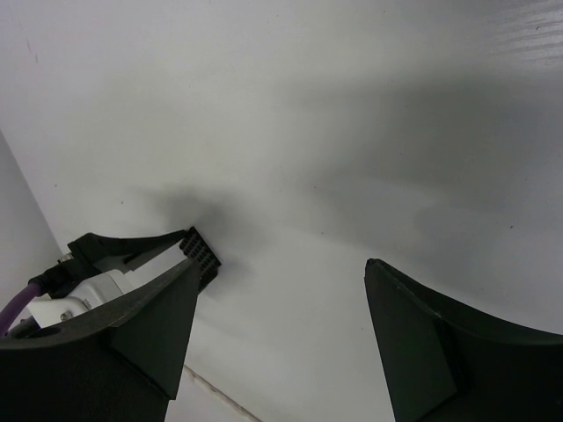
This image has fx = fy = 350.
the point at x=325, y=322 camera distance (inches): 10.6
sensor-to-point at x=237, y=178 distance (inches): 10.4
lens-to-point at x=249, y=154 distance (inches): 9.7
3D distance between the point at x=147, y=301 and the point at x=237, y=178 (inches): 7.0
